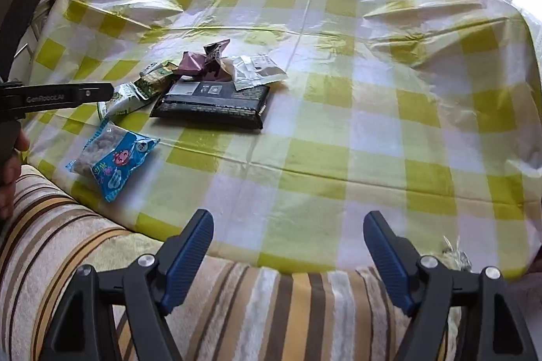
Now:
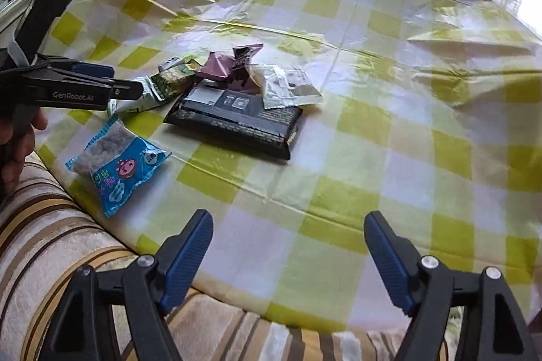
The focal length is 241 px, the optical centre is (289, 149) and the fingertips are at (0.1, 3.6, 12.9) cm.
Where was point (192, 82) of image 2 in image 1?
[171, 81]
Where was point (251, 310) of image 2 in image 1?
[241, 261]
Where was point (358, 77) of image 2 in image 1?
[319, 55]
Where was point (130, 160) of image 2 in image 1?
[124, 150]
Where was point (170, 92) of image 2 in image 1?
[153, 92]
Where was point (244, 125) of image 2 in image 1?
[220, 106]
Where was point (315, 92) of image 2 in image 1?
[280, 71]
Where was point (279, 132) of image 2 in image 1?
[251, 106]
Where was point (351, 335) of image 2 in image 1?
[340, 271]
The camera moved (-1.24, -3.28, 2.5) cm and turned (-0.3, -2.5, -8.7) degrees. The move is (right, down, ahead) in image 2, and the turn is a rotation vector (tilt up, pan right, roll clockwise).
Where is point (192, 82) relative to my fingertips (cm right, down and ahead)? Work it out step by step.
Match in image 1: (171, 81)
Lens distortion: too large to triangulate
Estimated depth ≈ 25.4 cm
Right of the camera ≈ -11.0 cm
Down from the camera ≈ -7.7 cm
From the fingertips = (right, down, depth) - fingertips = (-11.0, -7.7, 25.4) - (0.1, 3.6, 12.9) = (-11.1, -11.3, 12.5) cm
Would the fingertips close on that exact spot? no
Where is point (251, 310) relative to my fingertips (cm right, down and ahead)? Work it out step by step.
Match in image 1: (241, 261)
Lens distortion: too large to triangulate
Estimated depth ≈ 13.6 cm
Right of the camera ≈ -2.5 cm
Down from the camera ≈ 11.0 cm
From the fingertips = (right, down, depth) - fingertips = (-2.5, 11.0, 13.6) - (0.1, 3.6, 12.9) = (-2.6, 7.4, 0.7) cm
Would the fingertips close on that exact spot? no
